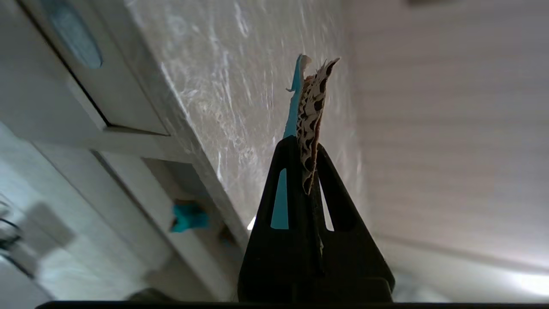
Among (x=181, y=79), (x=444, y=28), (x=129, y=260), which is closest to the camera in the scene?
(x=181, y=79)

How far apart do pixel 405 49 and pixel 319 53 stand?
18.6 centimetres

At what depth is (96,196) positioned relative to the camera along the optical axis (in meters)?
0.99

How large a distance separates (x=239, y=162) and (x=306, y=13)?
32.8cm

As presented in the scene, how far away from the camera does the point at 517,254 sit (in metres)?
0.80

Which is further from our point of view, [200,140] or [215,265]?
[215,265]

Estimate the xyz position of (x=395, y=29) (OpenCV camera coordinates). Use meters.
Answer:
(0.248, -0.263, 0.572)

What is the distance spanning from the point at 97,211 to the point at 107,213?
0.04 m

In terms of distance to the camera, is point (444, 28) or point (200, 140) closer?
point (200, 140)

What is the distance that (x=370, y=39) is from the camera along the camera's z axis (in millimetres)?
608

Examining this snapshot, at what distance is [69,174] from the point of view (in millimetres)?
914

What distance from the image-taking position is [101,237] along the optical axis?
1.04 m

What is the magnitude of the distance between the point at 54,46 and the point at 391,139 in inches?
28.63

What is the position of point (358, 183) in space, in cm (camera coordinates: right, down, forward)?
(26.9, 8.3, 90.5)

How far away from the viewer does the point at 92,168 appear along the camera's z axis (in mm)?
968

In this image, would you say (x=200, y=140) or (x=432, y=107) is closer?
(x=200, y=140)

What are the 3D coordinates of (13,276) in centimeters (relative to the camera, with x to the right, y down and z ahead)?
(-64.0, 29.1, 67.8)

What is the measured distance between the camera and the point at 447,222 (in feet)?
2.80

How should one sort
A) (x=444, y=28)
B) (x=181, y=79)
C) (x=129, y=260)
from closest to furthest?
(x=181, y=79) → (x=444, y=28) → (x=129, y=260)

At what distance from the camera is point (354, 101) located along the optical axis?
0.73m

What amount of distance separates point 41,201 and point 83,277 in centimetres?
32.1

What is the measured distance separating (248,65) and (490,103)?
1.730ft

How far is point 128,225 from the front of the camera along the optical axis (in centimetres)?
109.9
